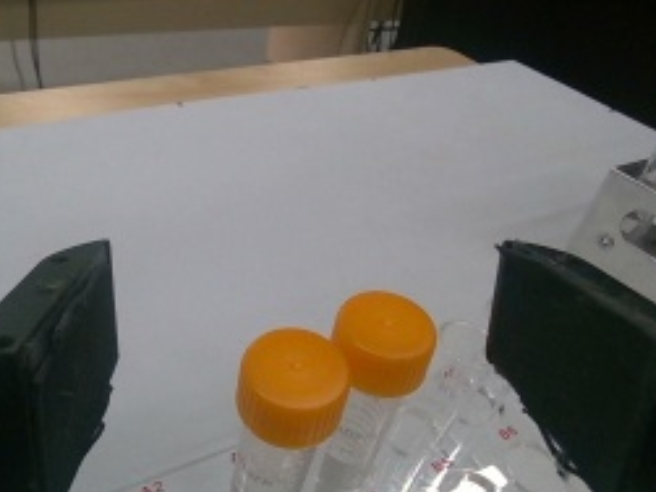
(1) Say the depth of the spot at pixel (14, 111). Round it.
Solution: 17 in
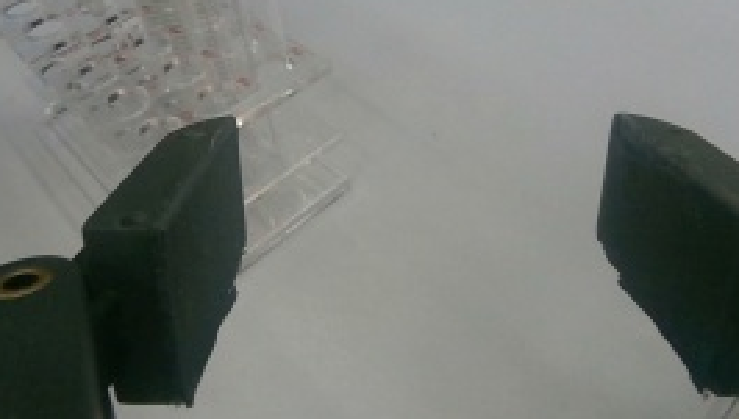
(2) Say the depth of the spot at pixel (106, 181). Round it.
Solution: 11 in
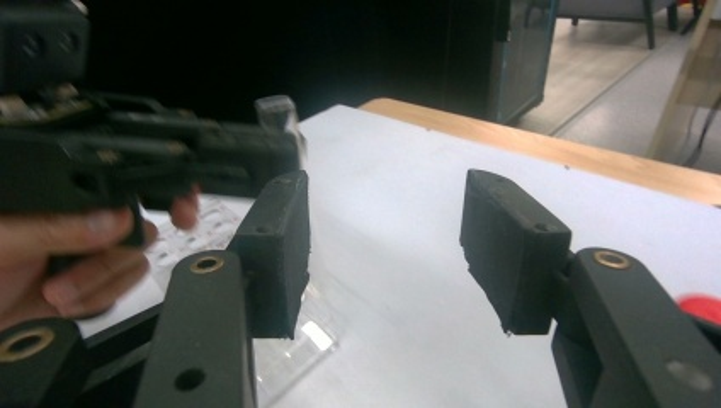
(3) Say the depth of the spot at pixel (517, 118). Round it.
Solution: 75 in
